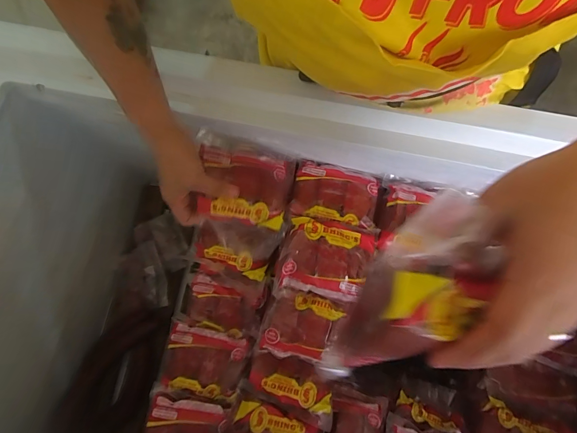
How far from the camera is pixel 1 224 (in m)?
0.503

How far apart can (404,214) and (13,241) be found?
590mm

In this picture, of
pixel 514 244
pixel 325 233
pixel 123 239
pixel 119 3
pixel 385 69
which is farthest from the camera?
pixel 123 239

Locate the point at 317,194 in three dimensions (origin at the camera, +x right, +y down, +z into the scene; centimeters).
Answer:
(4.1, -3.1, 48.0)

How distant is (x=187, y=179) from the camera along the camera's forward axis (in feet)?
1.315

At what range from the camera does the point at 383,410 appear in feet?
1.812

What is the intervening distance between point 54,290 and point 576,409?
34.75 inches

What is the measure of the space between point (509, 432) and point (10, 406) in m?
0.799

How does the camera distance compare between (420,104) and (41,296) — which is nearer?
(420,104)

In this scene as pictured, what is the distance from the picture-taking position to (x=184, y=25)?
150.3 centimetres

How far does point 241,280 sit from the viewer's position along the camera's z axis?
0.514 metres

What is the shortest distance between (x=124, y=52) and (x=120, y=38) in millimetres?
12

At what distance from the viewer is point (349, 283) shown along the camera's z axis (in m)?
0.447

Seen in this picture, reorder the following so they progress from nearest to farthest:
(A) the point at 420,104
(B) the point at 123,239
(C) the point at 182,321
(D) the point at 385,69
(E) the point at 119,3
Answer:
(D) the point at 385,69, (E) the point at 119,3, (A) the point at 420,104, (C) the point at 182,321, (B) the point at 123,239

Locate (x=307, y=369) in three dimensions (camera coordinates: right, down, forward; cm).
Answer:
(2.8, 22.3, 49.8)

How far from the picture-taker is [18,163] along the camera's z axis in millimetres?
511

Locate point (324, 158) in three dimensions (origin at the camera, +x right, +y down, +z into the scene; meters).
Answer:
(0.052, -0.083, 0.481)

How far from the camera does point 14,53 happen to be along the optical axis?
46.1 cm

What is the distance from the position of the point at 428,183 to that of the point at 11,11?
1.284 meters

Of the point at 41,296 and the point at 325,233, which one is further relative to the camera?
the point at 41,296

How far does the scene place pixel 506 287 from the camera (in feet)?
0.573

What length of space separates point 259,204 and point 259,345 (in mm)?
196

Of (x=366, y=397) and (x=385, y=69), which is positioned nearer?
(x=385, y=69)
